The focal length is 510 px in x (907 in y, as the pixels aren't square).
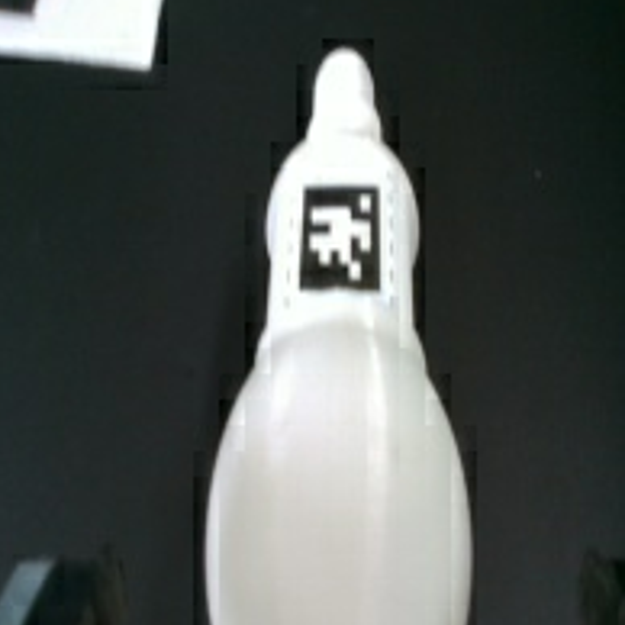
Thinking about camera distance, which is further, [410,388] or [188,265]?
[188,265]

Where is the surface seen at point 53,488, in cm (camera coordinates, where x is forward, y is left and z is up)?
(15.4, 7.7, -2.9)

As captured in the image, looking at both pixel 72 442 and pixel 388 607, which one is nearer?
pixel 388 607

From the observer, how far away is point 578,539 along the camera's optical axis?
5.82 inches

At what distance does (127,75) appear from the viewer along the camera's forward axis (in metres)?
0.20

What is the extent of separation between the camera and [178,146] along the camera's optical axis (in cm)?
18.7

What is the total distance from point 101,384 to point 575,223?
0.16m

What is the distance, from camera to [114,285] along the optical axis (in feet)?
0.56

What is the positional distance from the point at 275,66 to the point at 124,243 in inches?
2.64

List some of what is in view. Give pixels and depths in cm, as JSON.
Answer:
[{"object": "square tag", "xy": [346, 240], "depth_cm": 12.6}, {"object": "white bulb", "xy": [343, 446], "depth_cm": 10.1}]

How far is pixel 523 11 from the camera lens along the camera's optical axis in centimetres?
20.2

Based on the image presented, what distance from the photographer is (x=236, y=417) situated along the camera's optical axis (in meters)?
0.11

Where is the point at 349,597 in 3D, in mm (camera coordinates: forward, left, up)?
(95, -7, -30)

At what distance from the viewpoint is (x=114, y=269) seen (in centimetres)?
17.4

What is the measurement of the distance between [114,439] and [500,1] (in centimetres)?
17.0

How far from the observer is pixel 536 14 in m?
0.20

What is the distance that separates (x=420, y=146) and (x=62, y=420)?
13.0cm
